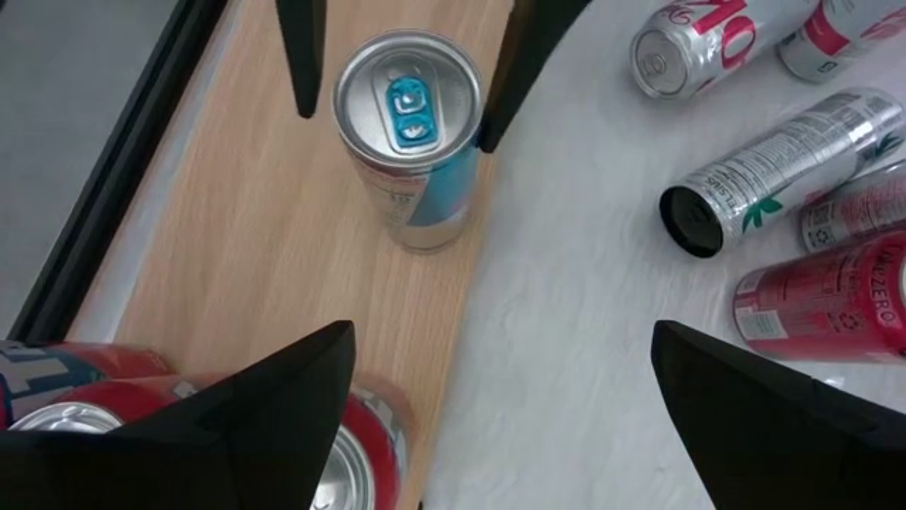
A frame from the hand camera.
Question: Ranked by vertical place in the image, with rank 1 nearest the top edge, which of the teal-printed can at (406,91) or the red can at (818,310) has the higher-numbered rank?
A) the red can B) the teal-printed can
Answer: A)

Question: Listing the red can at (818,310) and the teal-printed can at (406,91) by position from left to right, someone accidentally reversed the order. Which ended up first, the red can at (818,310) or the teal-printed can at (406,91)?
A) the red can B) the teal-printed can
Answer: A)

Question: To set a cup down right next to the red can at (818,310), which side of the image should it go on, right or left?
A) right B) left
Answer: A)

Question: Does the red can at (818,310) fail to be nearer the camera than the teal-printed can at (406,91)?
A) yes B) no
Answer: A)

